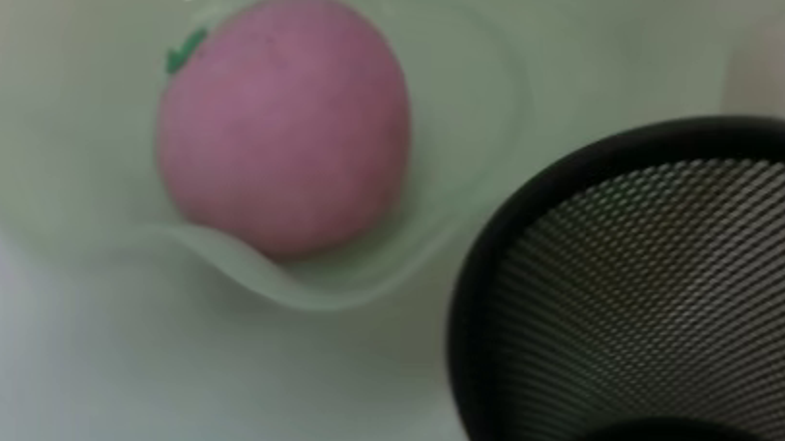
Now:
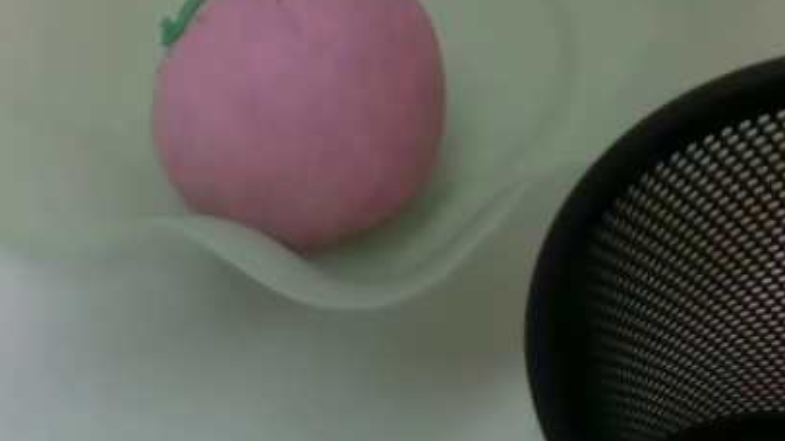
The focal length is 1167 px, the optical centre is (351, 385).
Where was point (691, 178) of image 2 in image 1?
[591, 215]
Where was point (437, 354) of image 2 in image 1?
[394, 357]
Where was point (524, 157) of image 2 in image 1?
[481, 188]
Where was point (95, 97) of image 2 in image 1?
[103, 116]
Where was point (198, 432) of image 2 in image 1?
[180, 415]
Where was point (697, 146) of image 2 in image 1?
[594, 188]
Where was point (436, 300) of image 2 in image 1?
[395, 310]
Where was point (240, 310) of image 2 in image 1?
[223, 310]
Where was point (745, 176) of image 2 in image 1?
[640, 214]
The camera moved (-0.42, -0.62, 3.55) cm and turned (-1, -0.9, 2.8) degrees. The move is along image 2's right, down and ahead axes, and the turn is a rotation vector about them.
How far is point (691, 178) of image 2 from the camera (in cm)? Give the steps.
Same point in image 1: (591, 215)
Lens distortion: small
Without the rotation = (591, 215) rotated by (1, 0.9, -2.8) degrees = (602, 181)
Disparity in x = 602 - 691 = -89 px
Pixels from centre = 602 - 351 = 251 px
Depth = (focal length * move right - pixels from centre * move ahead) / disparity = (1167 * (-0.42) - 251 * 3.55) / (-89) = (-490.14 - 891.05) / (-89) = -1381.19 / (-89) = 15.5 cm
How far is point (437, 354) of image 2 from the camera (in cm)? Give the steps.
Same point in image 1: (394, 357)
Lens distortion: small
Without the rotation = (394, 357) rotated by (1, 0.9, -2.8) degrees = (410, 334)
Disparity in x = 410 - 437 = -27 px
Pixels from centre = 410 - 351 = 59 px
Depth = (focal length * move right - pixels from centre * move ahead) / disparity = (1167 * (-0.42) - 59 * 3.55) / (-27) = (-490.14 - 209.45) / (-27) = -699.59 / (-27) = 25.9 cm
